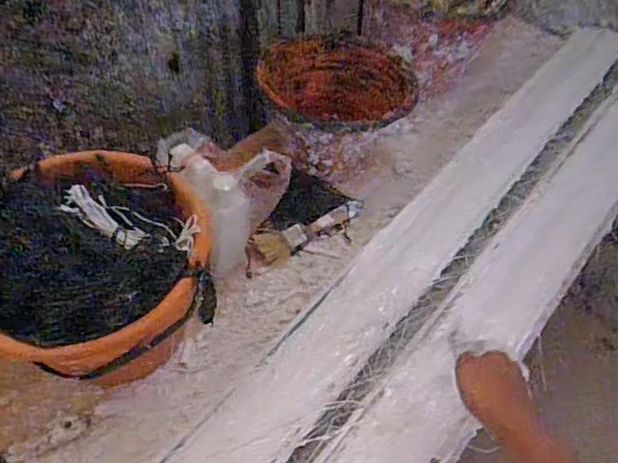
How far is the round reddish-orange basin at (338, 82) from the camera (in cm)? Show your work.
Edges: (256, 81), (417, 81)
Physical span: about 28.9 cm
Span in pixels = 417 - 256 = 161 px
Focal length: about 510 px
Depth = focal length * physical span / span in pixels = 510 * 28.9 / 161 = 91.5 cm
